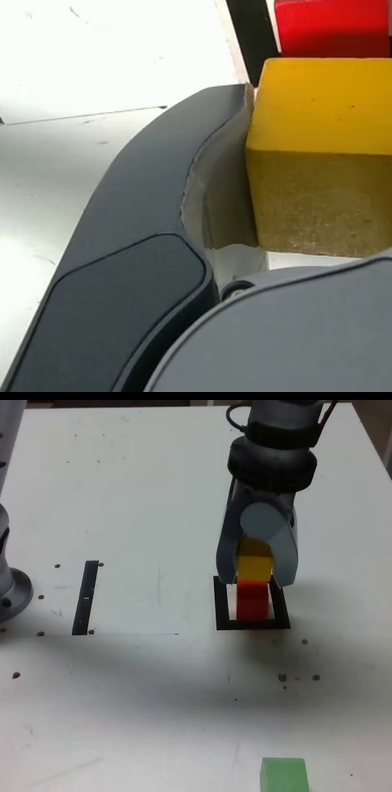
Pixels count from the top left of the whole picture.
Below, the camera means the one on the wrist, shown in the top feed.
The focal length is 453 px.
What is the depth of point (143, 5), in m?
0.213
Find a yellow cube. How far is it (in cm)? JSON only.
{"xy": [333, 153], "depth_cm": 10.1}
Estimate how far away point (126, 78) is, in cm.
24.1
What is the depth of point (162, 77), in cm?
23.7
